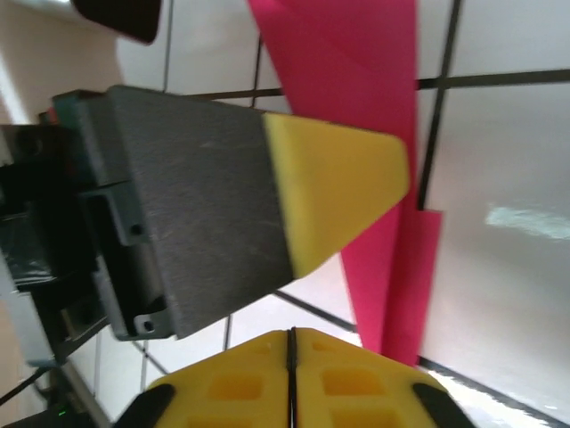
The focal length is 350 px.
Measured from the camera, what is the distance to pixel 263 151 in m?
0.070

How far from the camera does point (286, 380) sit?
64 mm

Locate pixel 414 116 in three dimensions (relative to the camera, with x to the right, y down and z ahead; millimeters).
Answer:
(48, -37, 129)

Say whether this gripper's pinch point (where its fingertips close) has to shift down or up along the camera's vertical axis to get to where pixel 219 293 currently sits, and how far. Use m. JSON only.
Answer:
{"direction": "up", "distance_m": 0.017}

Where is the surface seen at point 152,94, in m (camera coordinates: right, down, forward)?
(-0.027, -0.025, 0.071)

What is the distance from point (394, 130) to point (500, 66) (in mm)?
38

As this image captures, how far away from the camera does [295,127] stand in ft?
0.228

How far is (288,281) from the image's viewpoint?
7.6 cm

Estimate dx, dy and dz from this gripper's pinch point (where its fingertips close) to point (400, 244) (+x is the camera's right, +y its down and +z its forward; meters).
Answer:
(0.042, -0.024, 0.040)

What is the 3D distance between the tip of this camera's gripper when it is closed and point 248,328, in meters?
0.108

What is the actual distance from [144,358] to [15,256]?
24.0 centimetres

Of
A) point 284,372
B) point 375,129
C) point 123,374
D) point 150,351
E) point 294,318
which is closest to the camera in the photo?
point 284,372

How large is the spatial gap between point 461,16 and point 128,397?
0.359 m

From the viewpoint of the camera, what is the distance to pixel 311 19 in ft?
0.522

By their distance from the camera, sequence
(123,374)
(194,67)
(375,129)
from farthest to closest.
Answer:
1. (123,374)
2. (194,67)
3. (375,129)

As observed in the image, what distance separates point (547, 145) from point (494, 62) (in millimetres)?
31

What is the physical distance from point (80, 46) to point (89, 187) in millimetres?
60

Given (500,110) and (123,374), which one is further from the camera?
(123,374)

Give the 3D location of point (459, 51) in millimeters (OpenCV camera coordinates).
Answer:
(59, -56, 118)

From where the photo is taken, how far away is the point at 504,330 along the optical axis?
111 millimetres

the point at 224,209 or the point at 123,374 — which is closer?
the point at 224,209

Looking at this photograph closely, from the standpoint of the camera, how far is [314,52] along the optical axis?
15.9cm

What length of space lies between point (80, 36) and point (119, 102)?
0.224 feet

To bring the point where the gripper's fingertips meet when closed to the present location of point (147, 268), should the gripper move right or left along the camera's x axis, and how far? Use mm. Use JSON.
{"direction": "left", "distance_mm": 39}

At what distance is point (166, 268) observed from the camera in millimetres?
79

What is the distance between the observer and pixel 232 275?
7.7 centimetres

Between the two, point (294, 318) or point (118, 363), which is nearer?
point (294, 318)
